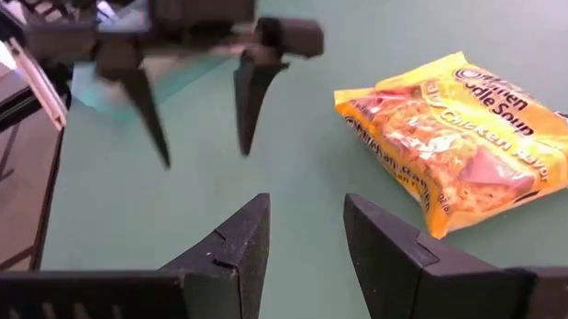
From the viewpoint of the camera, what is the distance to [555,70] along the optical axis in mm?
237

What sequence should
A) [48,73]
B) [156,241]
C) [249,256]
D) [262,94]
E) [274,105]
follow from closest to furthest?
[249,256] → [262,94] → [156,241] → [274,105] → [48,73]

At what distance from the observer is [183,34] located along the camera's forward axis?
182 mm

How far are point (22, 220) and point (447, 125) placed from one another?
1.883m

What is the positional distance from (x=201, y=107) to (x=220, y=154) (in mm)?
95

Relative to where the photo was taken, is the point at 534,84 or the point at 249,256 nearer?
the point at 249,256

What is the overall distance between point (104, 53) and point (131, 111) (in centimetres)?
24.3

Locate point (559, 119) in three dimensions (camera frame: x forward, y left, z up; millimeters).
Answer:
(169, -160, 23)

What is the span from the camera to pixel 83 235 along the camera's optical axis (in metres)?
0.314

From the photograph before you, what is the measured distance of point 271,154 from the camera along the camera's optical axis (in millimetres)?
294

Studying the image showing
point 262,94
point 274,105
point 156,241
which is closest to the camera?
point 262,94

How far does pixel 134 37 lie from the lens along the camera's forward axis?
0.603 ft

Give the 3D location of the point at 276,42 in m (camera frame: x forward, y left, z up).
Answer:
(0.205, 0.005, 0.081)

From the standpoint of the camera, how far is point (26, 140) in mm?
1999

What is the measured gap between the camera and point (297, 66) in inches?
14.43

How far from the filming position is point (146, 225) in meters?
0.291

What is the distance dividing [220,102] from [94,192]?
18.3cm

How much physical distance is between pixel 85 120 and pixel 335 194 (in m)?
0.412

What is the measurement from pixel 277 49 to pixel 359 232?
0.502 ft

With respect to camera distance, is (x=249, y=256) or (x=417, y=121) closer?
(x=249, y=256)

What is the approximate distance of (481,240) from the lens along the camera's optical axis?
0.186 m

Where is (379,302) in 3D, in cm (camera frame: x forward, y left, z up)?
(8.1, -2.6, -3.9)

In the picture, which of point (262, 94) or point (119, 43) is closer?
point (119, 43)
